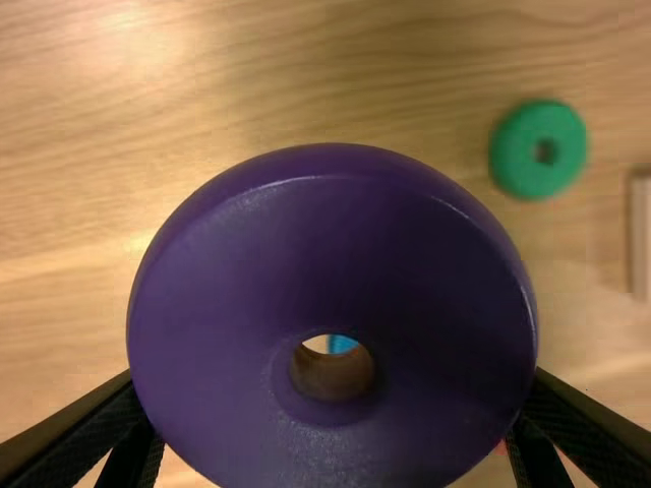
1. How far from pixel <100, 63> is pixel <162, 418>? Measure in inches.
Roughly 8.0 inches.
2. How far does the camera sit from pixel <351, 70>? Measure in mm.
Approximately 222 millimeters.
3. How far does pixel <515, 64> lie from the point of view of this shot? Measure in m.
Depth: 0.232 meters.
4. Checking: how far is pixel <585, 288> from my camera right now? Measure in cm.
The depth is 27.3 centimeters.
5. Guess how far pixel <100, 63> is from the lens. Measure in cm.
Somewhere near 20.6 centimeters.
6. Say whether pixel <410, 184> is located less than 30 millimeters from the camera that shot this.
No.
